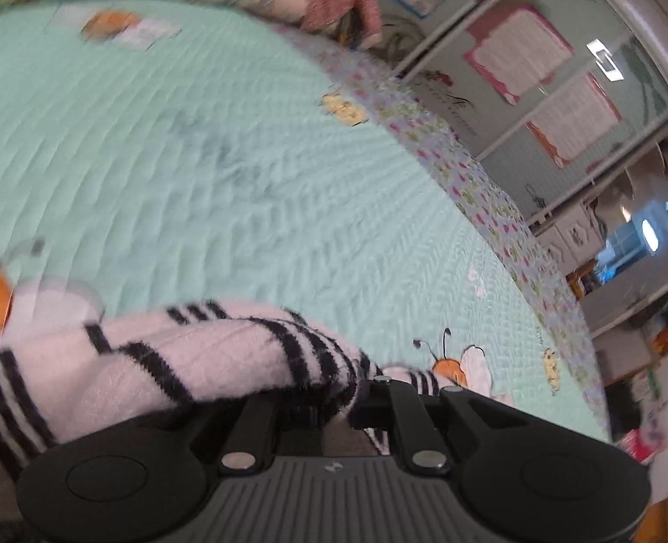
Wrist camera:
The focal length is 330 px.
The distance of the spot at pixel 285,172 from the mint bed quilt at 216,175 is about 71 millimeters.
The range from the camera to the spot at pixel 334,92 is 490 millimeters.
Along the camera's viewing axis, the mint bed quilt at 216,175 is 217 millimeters out.
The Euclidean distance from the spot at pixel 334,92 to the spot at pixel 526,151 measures 1706 millimeters.
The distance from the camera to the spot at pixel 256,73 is 358 millimeters.
